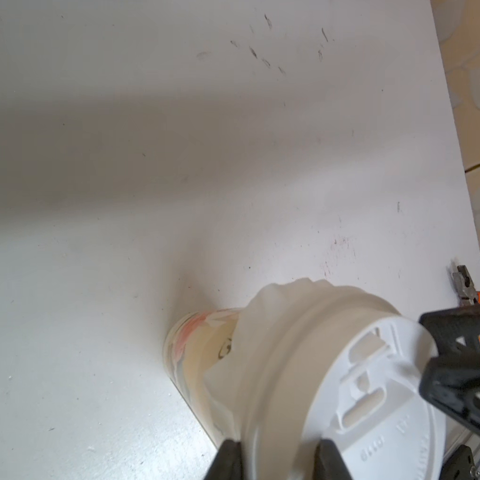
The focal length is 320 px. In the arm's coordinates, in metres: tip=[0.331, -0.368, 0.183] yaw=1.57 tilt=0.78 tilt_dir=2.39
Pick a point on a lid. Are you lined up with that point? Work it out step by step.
Lid: at (380, 411)
Going straight down, the gripper lands at: (278, 456)
Gap right in the image ≈ 0.034 m
Gap up in the image ≈ 0.009 m
Image right, in the arm's axes = (cos(yaw), sin(yaw)) = (cos(1.57), sin(1.57)) = (0.001, 1.000)
Image up, in the arm's axes = (-sin(yaw), cos(yaw)) = (-1.000, 0.001)
Move = gap right * image right + gap up * image up = 0.034 * (0.001, 1.000) + 0.009 * (-1.000, 0.001) = (-0.009, 0.034) m
Goal = tip + move = (0.331, -0.368) + (-0.009, 0.034) = (0.322, -0.334) m
Length of the move = sqrt((-0.009)^2 + 0.034^2) = 0.035 m
Lined up (within 0.02 m)? 0.035 >= 0.02, so no
